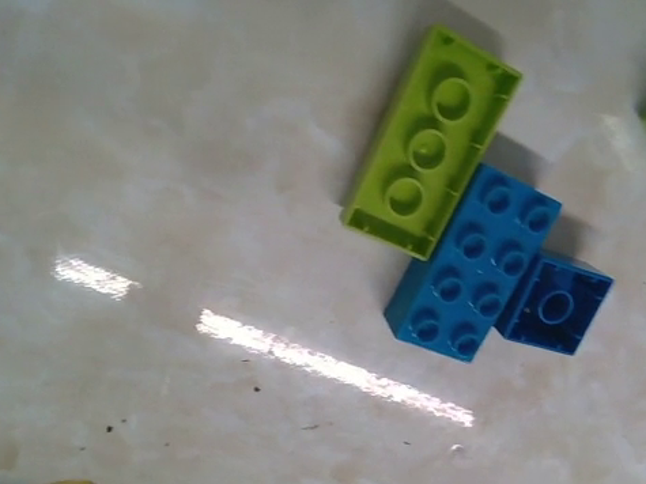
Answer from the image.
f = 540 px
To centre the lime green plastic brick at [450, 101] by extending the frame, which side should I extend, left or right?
Right.
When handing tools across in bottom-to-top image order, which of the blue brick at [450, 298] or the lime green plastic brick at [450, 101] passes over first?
The blue brick.
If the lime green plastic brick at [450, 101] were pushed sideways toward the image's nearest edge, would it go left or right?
Right.
